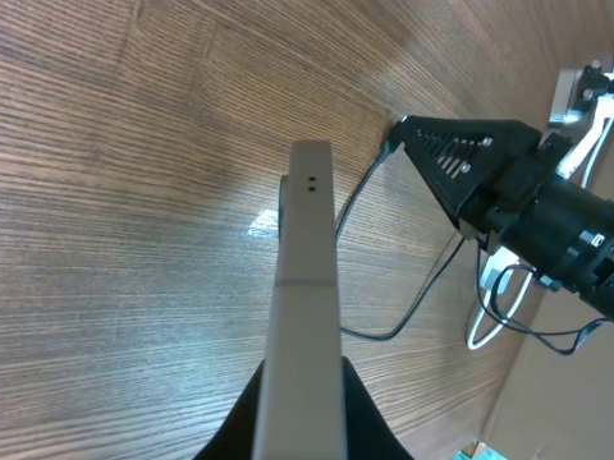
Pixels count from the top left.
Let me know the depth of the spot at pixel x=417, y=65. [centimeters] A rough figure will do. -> 32 centimeters.
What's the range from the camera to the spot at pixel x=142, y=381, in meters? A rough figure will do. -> 0.25 meters.
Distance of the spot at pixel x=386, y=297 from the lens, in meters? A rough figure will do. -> 0.41 meters.
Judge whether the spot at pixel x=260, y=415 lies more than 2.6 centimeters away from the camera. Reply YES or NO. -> YES.
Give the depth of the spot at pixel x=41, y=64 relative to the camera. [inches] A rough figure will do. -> 6 inches.
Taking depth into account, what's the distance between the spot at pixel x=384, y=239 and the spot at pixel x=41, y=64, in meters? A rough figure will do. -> 0.28 meters.
